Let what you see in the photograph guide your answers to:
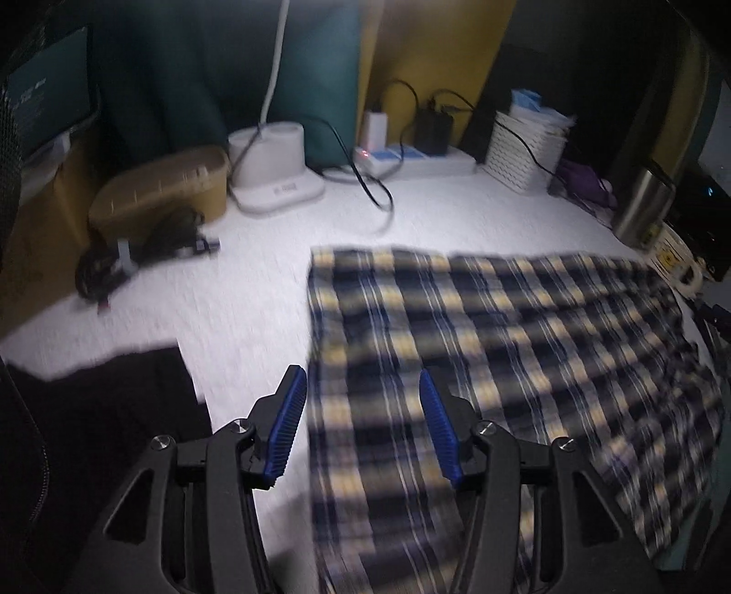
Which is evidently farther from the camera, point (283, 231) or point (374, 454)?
point (283, 231)

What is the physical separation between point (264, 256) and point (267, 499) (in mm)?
187

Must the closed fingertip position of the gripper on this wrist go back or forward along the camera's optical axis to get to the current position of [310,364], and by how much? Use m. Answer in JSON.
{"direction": "forward", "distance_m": 0.036}

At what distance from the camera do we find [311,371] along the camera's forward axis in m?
0.164

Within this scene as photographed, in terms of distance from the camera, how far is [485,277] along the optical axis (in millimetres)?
230

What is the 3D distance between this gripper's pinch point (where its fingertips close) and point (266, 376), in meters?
0.067

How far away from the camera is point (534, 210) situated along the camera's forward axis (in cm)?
34.4

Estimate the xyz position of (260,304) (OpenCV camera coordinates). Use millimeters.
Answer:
(-74, 1, 195)

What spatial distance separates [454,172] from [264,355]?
371mm

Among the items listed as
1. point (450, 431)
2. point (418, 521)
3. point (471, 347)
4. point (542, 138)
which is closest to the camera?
point (450, 431)

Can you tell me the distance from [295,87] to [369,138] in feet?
0.438

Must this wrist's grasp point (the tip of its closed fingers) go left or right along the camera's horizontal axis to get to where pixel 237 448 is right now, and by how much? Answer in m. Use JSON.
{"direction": "left", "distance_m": 0.035}

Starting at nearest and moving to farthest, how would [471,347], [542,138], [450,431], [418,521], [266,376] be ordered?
1. [450,431]
2. [418,521]
3. [266,376]
4. [471,347]
5. [542,138]

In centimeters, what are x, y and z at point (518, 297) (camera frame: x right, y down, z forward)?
(13.6, -0.5, 21.7)

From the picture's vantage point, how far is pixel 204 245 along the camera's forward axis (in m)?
0.222

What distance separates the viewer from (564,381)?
16.6 centimetres

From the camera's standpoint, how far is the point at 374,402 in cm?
15.4

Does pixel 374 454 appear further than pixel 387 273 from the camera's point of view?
No

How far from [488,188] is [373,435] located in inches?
14.98

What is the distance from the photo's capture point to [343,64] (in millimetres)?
212

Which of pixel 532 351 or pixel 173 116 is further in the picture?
pixel 173 116

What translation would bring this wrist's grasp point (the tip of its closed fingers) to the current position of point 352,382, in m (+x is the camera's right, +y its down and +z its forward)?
(-0.006, 0.012, 0.031)

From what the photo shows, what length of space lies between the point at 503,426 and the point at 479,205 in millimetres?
280

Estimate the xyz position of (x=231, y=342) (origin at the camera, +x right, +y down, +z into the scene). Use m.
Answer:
(-0.088, 0.026, 0.172)

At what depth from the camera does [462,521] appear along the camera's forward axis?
10.7 cm

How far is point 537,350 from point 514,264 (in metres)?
0.098

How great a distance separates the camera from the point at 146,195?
0.189m
